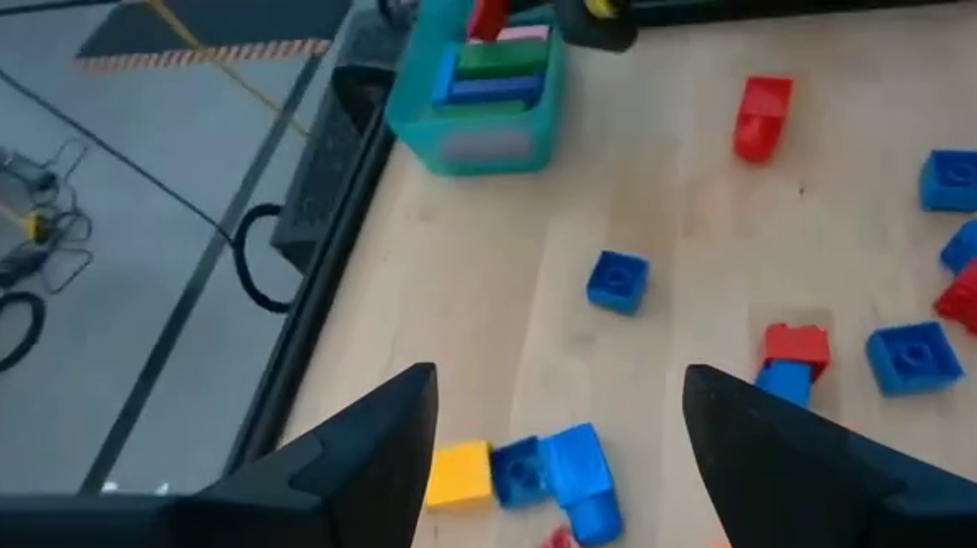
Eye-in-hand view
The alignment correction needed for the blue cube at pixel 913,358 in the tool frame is 206 millimeters to the right and 70 millimeters down.
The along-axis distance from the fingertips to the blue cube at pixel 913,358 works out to 164 millimeters.
